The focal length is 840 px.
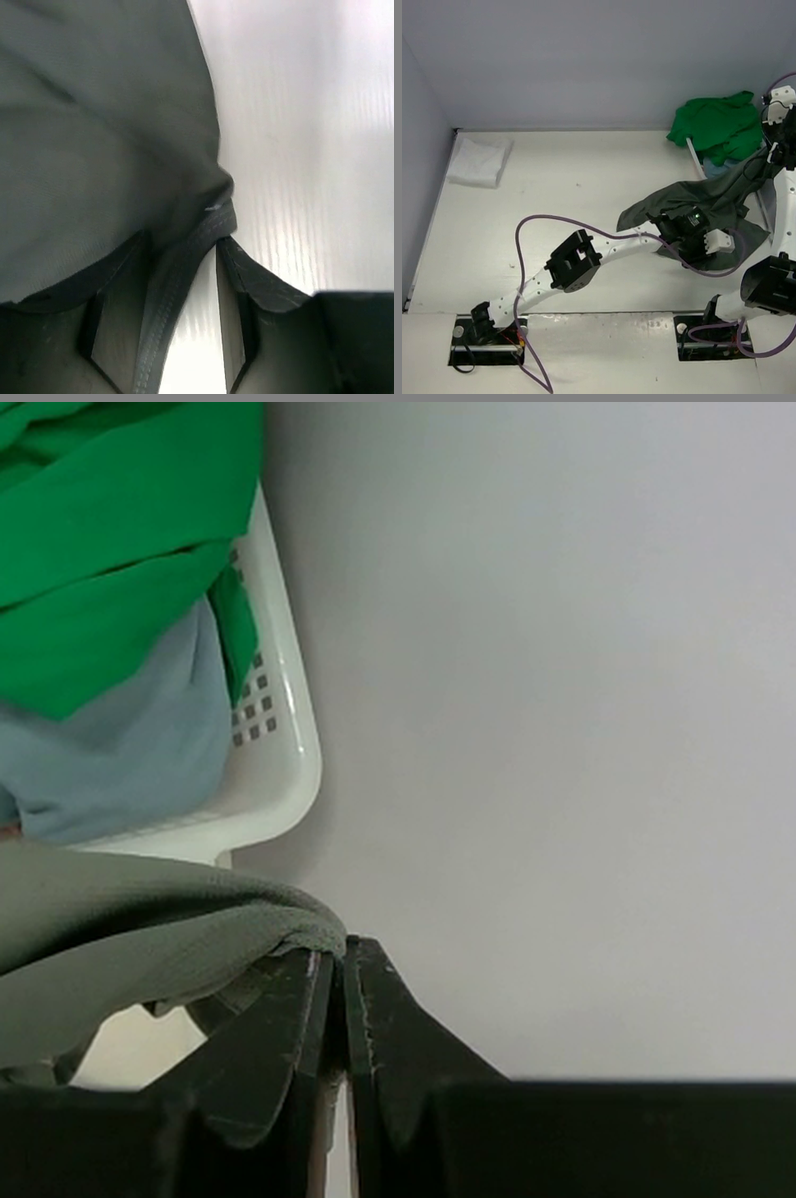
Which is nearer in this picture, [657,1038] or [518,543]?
[657,1038]

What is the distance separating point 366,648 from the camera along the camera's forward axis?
0.382 meters

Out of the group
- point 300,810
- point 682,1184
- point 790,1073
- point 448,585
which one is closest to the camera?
point 682,1184

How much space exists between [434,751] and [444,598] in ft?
0.199

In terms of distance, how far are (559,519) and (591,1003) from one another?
163mm

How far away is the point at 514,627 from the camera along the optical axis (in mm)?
307

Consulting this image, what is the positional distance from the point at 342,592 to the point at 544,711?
5.53 inches

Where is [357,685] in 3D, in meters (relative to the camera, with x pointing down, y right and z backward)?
(-0.053, -0.019, -0.389)

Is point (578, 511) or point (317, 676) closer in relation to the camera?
point (578, 511)

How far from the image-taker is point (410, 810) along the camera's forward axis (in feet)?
1.192

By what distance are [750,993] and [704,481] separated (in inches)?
5.66

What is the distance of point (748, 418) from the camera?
231mm

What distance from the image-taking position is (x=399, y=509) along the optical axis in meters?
0.356

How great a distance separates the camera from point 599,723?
0.909 feet

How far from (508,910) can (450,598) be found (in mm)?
123

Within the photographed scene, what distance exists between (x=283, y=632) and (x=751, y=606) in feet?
0.717

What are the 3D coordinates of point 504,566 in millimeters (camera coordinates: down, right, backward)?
(-84, 38, -309)

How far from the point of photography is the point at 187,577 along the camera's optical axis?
330 millimetres

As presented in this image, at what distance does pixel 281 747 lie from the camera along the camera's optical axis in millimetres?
391

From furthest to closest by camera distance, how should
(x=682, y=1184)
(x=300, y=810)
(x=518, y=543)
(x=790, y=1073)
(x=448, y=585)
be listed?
(x=300, y=810) > (x=448, y=585) > (x=518, y=543) > (x=790, y=1073) > (x=682, y=1184)

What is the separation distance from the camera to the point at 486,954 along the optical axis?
0.328 meters

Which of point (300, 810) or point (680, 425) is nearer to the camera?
point (680, 425)

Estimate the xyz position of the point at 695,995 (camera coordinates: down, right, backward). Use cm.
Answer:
(5.8, 8.8, -25.3)
